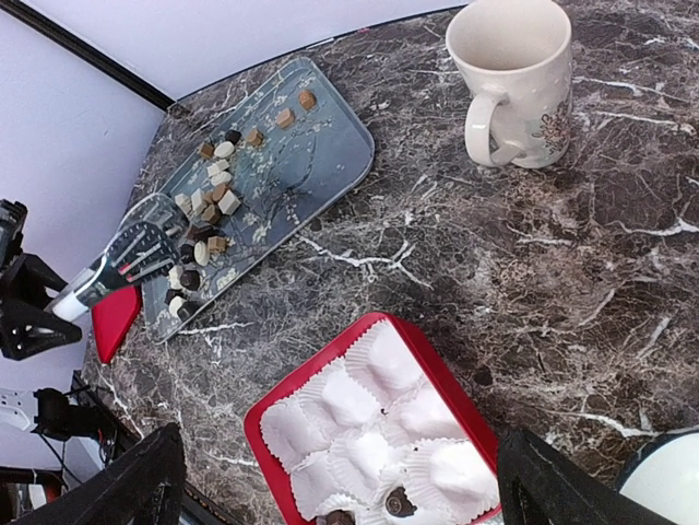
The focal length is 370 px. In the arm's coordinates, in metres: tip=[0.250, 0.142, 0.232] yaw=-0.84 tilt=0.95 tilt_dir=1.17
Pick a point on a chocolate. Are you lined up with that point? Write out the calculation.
Chocolate: at (399, 505)
Where the gripper would land if lowered vertically: (474, 417)
Error right in the picture ≈ -0.069 m
Error up in the picture ≈ -0.076 m
Picture right, in the arm's axes = (cos(yaw), sin(yaw)) = (cos(-0.84), sin(-0.84)) = (0.667, -0.745)
Picture up, in the arm's axes = (-sin(yaw), cos(yaw)) = (0.745, 0.667)
Move = error right × picture right + error up × picture up = -0.069 × (0.667, -0.745) + (-0.076) × (0.745, 0.667) = (-0.103, 0.001) m
Goal = tip + move = (0.250, 0.142) + (-0.103, 0.001) = (0.147, 0.143) m
Length of the move = √((-0.103)² + 0.001²) = 0.103 m
Lined up (within 0.02 m)? 0.103 ≥ 0.02, so no
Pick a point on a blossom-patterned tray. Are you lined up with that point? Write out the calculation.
Blossom-patterned tray: at (309, 163)
Where the gripper would land if lowered vertically: (474, 417)
Error right in the picture ≈ -0.174 m
Error up in the picture ≈ 0.301 m
Picture right, in the arm's axes = (cos(yaw), sin(yaw)) = (cos(-0.84), sin(-0.84)) = (0.667, -0.745)
Picture up, in the arm's axes = (-sin(yaw), cos(yaw)) = (0.745, 0.667)
Move = error right × picture right + error up × picture up = -0.174 × (0.667, -0.745) + 0.301 × (0.745, 0.667) = (0.108, 0.330) m
Goal = tip + move = (0.250, 0.142) + (0.108, 0.330) = (0.358, 0.472) m
Length of the move = √(0.108² + 0.330²) = 0.347 m
Lined up (within 0.02 m)? 0.347 ≥ 0.02, so no
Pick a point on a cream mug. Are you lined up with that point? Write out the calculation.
Cream mug: at (508, 46)
Where the gripper would land if lowered vertically: (474, 417)
Error right in the picture ≈ 0.089 m
Error up in the picture ≈ 0.271 m
Picture right, in the arm's axes = (cos(yaw), sin(yaw)) = (cos(-0.84), sin(-0.84)) = (0.667, -0.745)
Picture up, in the arm's axes = (-sin(yaw), cos(yaw)) = (0.745, 0.667)
Move = error right × picture right + error up × picture up = 0.089 × (0.667, -0.745) + 0.271 × (0.745, 0.667) = (0.261, 0.114) m
Goal = tip + move = (0.250, 0.142) + (0.261, 0.114) = (0.511, 0.256) m
Length of the move = √(0.261² + 0.114²) = 0.285 m
Lined up (within 0.02 m)? 0.285 ≥ 0.02, so no
